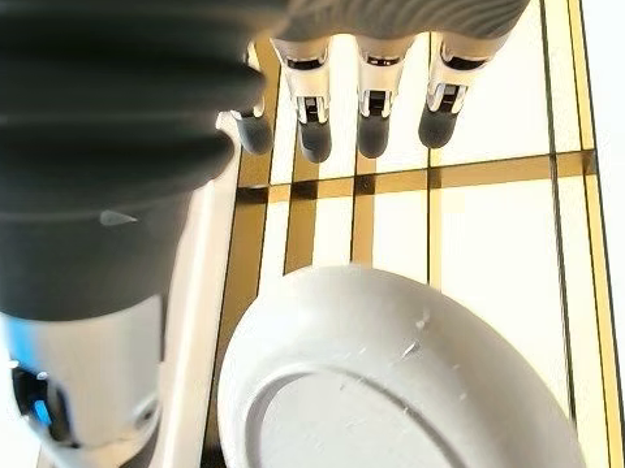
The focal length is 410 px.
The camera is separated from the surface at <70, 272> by 6.3 centimeters.
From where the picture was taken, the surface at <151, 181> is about 6.1 centimeters away.
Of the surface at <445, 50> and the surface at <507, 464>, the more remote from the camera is the surface at <507, 464>.
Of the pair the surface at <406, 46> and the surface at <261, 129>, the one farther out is the surface at <261, 129>.
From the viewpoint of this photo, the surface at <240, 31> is 6.2 centimeters away.
